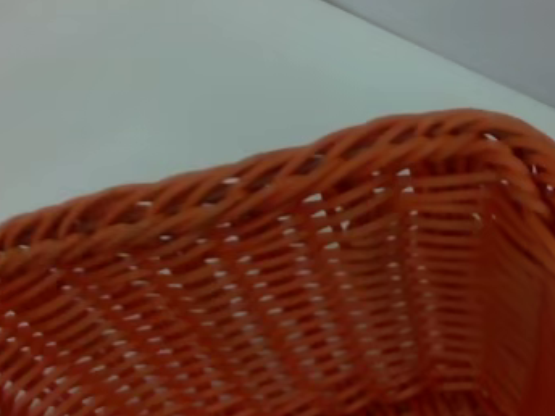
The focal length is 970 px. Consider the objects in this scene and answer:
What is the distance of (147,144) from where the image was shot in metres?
0.45

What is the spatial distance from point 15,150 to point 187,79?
0.292 ft

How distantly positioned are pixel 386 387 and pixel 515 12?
0.15 metres

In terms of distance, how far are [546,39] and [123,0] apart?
0.27 meters

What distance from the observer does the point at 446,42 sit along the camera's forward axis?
41.3 centimetres

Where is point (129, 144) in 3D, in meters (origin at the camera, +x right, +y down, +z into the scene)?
(-0.067, -0.029, 0.458)

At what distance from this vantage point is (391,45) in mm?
438

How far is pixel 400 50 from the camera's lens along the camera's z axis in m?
0.43

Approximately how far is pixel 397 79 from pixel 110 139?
0.14 metres

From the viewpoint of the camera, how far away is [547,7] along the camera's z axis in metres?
0.34

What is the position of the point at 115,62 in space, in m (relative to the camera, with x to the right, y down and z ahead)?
(-0.081, -0.073, 0.507)

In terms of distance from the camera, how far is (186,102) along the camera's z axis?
18.30 inches

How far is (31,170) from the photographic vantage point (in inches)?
18.49

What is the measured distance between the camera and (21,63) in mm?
536

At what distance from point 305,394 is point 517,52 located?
15.7 cm

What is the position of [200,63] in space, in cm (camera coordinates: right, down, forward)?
(-3.6, -7.0, 48.1)

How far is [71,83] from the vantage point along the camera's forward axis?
50.8cm

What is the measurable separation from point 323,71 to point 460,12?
3.04 inches
